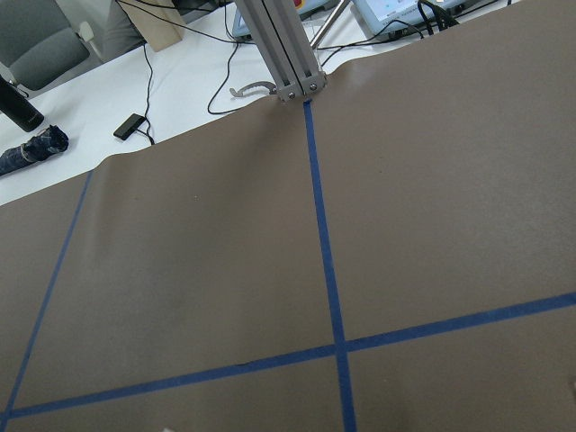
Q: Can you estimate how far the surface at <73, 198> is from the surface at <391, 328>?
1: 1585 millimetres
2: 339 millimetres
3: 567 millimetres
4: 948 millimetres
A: 3
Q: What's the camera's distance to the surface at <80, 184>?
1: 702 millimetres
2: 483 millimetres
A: 1
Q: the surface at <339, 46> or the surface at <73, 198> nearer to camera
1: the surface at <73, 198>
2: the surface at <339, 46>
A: 1
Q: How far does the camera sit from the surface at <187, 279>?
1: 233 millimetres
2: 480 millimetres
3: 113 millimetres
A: 2
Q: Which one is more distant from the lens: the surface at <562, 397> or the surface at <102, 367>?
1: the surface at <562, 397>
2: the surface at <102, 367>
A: 2
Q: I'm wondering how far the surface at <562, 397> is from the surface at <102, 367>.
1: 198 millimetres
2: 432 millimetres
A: 2
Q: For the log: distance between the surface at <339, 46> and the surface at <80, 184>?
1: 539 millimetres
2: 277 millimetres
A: 1
